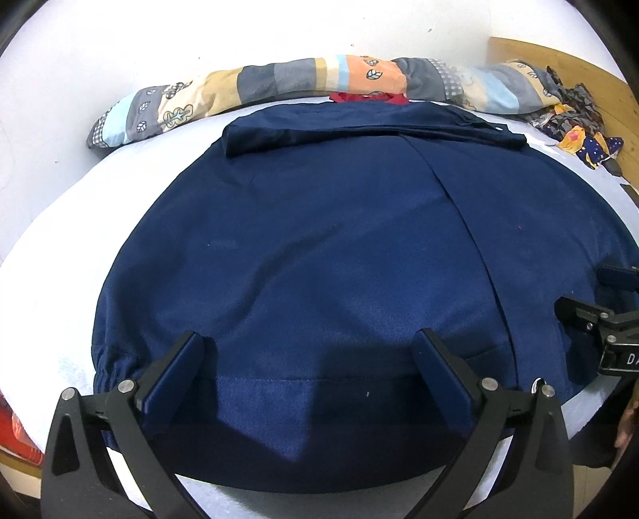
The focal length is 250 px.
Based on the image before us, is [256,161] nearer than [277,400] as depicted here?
No

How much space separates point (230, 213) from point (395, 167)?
0.451 feet

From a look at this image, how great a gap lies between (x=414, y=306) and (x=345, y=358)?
0.135 ft

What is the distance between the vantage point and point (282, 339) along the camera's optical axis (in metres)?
0.099

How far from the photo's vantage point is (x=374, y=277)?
0.118 meters

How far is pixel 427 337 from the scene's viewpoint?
0.086 metres

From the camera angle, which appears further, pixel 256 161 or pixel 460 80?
pixel 460 80

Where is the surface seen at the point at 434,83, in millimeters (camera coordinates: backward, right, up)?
(-492, 359, 503)

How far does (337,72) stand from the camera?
520 millimetres

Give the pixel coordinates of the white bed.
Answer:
(52, 224)

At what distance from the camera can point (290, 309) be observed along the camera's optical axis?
4.26 inches

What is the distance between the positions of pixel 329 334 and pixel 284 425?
43 millimetres

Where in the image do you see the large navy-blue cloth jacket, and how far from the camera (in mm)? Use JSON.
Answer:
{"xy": [320, 248], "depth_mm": 132}

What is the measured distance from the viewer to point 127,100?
532mm

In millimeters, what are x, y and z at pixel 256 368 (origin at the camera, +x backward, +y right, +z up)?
(-92, -21, -44)

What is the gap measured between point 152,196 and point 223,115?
45.8 cm

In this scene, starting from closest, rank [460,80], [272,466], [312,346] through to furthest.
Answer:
1. [272,466]
2. [312,346]
3. [460,80]

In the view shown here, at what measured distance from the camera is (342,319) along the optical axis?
0.105m

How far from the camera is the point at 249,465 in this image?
0.067 m
